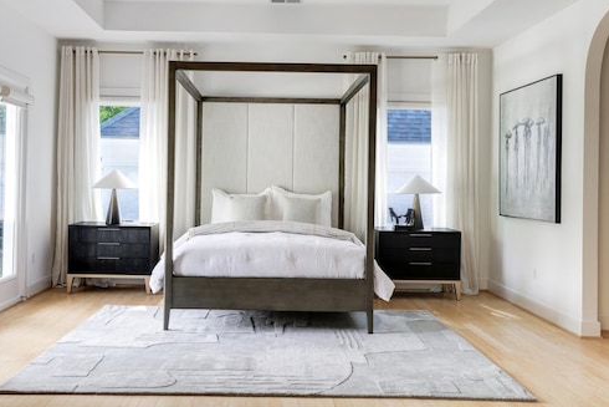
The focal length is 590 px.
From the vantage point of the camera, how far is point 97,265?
18.8 feet

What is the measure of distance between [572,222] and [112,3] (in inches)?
176

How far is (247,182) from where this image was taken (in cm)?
623

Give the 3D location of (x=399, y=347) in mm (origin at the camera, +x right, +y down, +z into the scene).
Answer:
(633, 963, 4052)

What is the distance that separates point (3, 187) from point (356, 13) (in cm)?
358

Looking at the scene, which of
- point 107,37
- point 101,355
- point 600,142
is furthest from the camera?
point 107,37

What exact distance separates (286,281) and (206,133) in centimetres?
247

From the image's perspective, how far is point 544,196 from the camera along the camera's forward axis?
5.07 metres

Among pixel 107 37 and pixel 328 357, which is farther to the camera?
pixel 107 37

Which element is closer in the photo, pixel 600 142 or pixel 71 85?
pixel 600 142

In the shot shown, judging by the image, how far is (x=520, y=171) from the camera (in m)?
5.54

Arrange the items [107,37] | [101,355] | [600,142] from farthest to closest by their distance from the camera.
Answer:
[107,37] > [600,142] > [101,355]

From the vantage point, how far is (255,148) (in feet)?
20.4

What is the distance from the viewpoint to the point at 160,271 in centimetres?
457

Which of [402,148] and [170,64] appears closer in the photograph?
[170,64]

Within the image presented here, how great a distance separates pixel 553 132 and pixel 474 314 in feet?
5.47

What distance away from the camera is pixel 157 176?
6.06 metres

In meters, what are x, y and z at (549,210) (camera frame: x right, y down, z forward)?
(2.01, 0.06, 4.99)

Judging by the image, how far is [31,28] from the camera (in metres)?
5.30

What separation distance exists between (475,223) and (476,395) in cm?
332

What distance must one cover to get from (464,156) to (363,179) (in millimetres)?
1075

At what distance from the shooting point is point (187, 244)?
4372mm

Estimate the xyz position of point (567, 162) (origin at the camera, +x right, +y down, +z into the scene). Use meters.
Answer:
(2.07, -0.33, 4.79)
